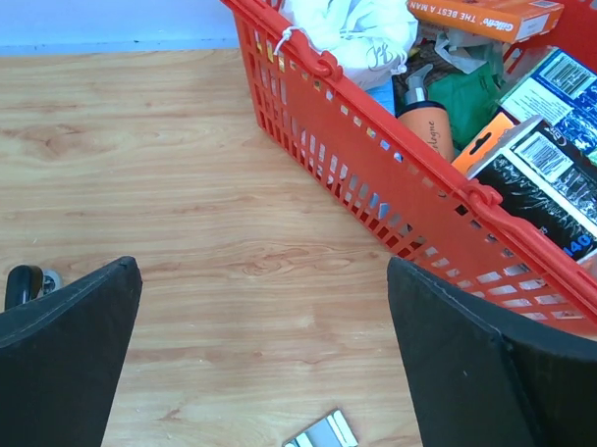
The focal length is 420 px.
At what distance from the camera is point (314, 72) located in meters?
0.322

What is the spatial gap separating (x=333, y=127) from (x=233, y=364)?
27.5 cm

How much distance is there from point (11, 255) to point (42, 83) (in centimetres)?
25.9

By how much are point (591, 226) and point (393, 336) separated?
0.239 metres

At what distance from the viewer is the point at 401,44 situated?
15.54 inches

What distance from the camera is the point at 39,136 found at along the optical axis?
541mm

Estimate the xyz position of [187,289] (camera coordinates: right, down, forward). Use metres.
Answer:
(-0.132, 0.078, 0.489)

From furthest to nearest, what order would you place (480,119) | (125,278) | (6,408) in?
1. (480,119)
2. (125,278)
3. (6,408)

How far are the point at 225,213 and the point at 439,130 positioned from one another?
264mm

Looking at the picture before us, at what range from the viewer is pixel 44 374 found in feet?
0.273

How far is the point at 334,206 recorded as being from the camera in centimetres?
54.7

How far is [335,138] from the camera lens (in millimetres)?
414

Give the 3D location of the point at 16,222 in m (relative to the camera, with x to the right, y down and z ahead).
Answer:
(-0.352, -0.002, 0.496)

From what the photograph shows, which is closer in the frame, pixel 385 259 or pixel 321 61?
pixel 321 61

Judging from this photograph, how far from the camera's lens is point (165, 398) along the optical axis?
0.444 m

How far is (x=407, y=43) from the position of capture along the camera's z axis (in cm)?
39.8

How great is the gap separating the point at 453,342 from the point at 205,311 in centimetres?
41.4

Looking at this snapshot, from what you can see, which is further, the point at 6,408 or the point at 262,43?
the point at 262,43

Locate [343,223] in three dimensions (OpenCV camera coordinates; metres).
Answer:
(0.055, 0.000, 0.539)

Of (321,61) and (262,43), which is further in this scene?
(262,43)

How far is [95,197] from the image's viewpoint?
51.8 cm

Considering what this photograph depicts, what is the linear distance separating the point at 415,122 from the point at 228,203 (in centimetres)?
24.2

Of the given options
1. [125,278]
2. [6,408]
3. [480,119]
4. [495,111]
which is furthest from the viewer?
[480,119]
